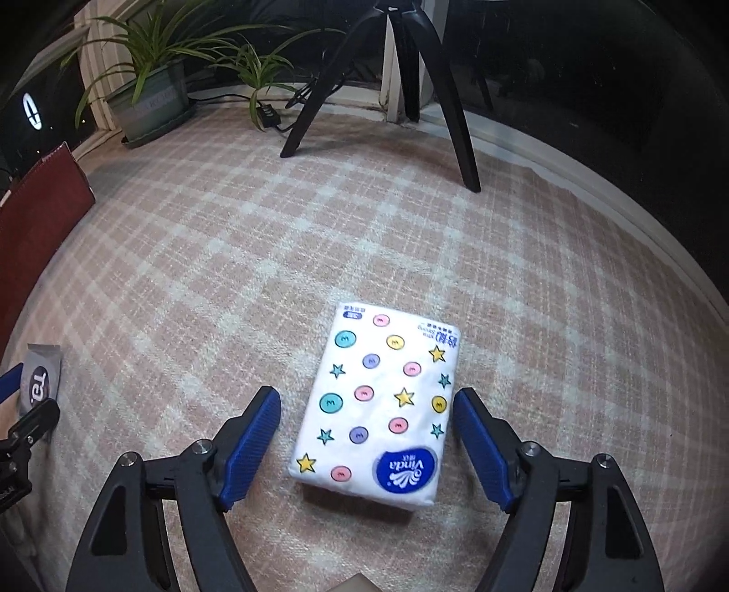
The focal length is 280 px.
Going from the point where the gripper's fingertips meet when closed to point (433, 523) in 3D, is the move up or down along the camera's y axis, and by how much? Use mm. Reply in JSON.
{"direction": "down", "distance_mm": 53}

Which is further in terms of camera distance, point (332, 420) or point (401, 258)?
point (401, 258)

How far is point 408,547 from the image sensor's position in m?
0.090

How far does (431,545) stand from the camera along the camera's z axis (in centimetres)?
9.0

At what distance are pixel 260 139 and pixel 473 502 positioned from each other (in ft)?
1.134

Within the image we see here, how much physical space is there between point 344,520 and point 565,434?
0.120 m

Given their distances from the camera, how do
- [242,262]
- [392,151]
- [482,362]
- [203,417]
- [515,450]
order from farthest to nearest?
[392,151], [242,262], [482,362], [203,417], [515,450]

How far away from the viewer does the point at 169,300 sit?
5.59 inches

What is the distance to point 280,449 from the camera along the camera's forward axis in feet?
0.358

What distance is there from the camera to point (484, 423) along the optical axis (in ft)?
0.283

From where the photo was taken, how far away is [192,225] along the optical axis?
6.83 inches

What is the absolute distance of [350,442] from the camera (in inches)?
3.45

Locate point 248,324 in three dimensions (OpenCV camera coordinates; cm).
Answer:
(-6.1, 0.4, 13.8)

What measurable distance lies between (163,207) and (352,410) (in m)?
0.234

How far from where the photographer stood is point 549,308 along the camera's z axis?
6.02 inches

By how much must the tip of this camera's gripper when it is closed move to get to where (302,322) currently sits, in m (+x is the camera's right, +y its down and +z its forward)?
(-0.033, -0.033, 0.011)

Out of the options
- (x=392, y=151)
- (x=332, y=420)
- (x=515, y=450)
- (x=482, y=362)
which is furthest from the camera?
(x=392, y=151)

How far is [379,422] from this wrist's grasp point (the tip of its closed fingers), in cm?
3.9

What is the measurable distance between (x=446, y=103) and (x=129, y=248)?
0.887ft

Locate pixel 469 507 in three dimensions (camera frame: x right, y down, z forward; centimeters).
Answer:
(4.6, 8.5, 9.9)

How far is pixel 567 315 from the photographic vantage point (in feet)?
0.496

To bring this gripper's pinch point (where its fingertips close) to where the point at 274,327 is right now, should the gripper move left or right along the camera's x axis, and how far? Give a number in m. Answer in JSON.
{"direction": "left", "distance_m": 0.047}

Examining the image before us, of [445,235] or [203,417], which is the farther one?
[445,235]

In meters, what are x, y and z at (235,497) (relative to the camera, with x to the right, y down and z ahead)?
(-0.037, 0.052, 0.062)

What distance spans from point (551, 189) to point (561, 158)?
7.3 cm

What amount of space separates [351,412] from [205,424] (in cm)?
7.5

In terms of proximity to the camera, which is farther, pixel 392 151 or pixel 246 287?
pixel 392 151
